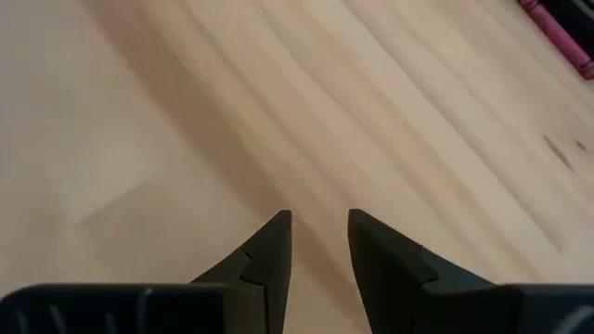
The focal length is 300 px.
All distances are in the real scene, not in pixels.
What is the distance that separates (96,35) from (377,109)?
6.94 inches

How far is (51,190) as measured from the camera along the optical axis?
0.150 meters

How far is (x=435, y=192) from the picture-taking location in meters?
0.180

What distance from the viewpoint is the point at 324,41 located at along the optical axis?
201mm

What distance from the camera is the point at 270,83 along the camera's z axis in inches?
7.31

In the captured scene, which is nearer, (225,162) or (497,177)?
(225,162)

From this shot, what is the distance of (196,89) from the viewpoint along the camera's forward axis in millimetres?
178

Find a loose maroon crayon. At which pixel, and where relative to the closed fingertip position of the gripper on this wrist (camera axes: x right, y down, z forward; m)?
[560, 37], offset (0.190, -0.118, 0.117)

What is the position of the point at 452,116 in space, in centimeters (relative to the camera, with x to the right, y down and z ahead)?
(10.4, -3.5, 19.8)

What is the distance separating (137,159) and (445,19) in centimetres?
23.1

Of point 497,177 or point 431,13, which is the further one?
point 431,13

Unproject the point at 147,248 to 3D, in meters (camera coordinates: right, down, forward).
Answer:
(-0.073, 0.039, 0.149)

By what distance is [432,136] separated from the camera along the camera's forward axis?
0.627 ft

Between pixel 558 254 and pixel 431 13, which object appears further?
pixel 431 13

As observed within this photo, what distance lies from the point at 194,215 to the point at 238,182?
29 mm

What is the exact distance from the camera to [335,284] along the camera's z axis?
0.156 metres

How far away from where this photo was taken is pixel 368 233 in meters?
0.086

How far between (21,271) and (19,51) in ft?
0.398
